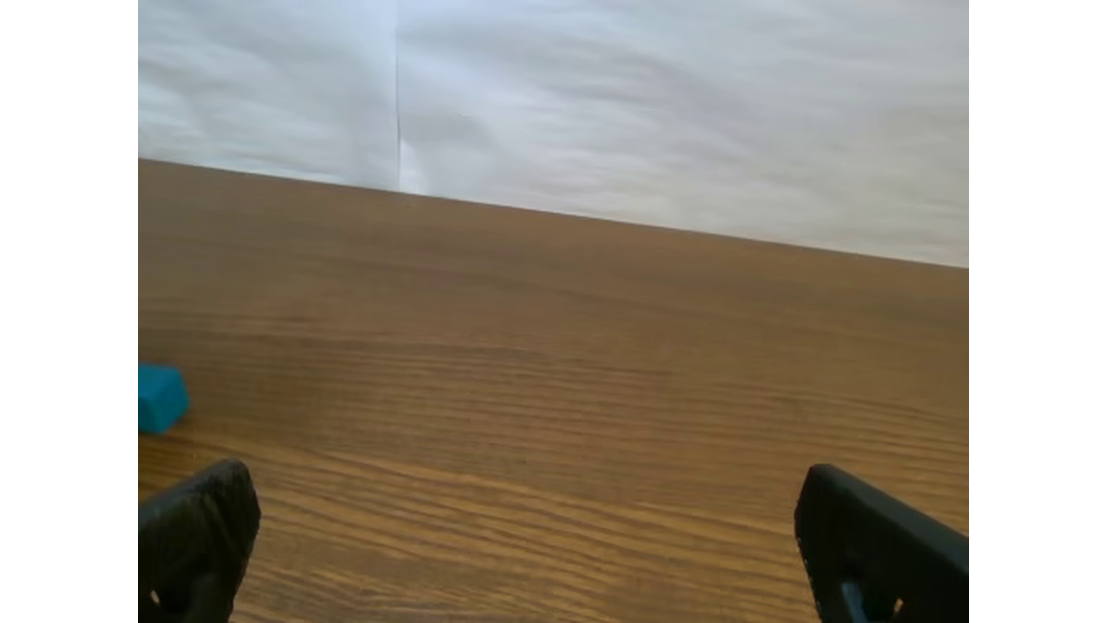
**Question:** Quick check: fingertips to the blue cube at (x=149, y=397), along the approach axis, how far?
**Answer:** around 177 mm

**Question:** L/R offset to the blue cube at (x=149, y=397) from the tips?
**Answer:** 211 mm to the left

